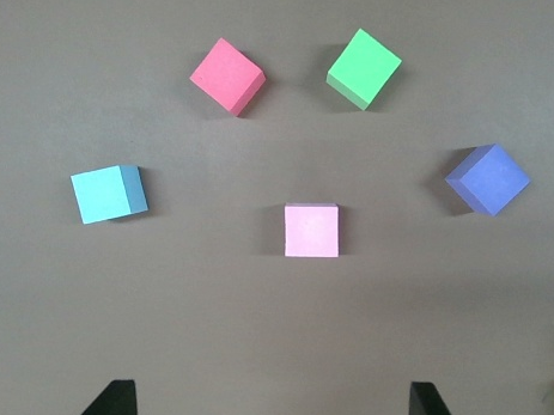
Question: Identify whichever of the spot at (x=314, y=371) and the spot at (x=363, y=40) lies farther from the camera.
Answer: The spot at (x=314, y=371).

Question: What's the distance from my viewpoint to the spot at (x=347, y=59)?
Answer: 20.7 inches.

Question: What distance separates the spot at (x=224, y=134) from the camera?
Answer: 23.7 inches.

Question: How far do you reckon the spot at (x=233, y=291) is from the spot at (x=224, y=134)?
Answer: 8.1 inches.

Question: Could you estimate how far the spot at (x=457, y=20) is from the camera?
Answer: 22.6 inches.

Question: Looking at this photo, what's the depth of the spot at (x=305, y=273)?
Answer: 24.0 inches.

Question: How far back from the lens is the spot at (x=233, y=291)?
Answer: 24.3 inches.

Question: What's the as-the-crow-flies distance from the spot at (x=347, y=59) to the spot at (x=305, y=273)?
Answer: 10.6 inches.

